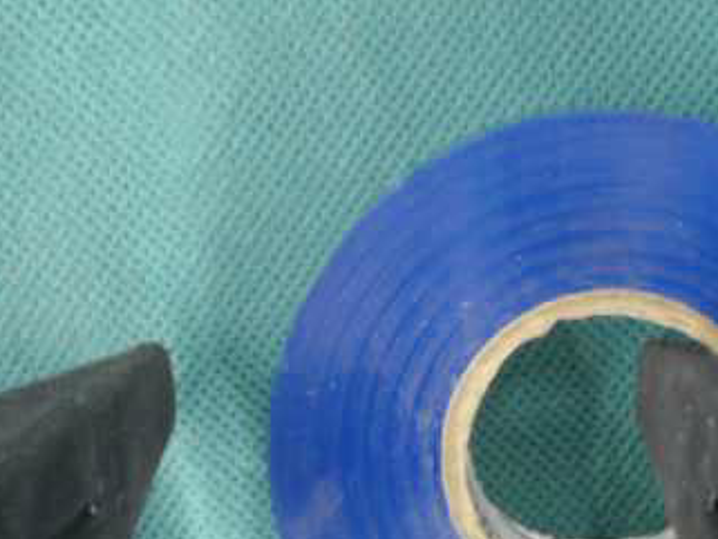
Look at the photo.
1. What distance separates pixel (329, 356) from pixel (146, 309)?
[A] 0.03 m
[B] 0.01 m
[A]
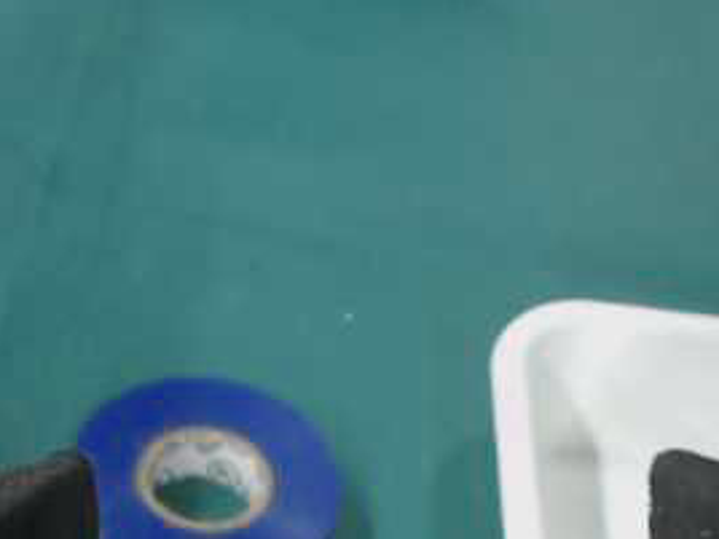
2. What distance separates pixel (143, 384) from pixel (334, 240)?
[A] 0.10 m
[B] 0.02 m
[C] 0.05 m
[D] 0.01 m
[A]
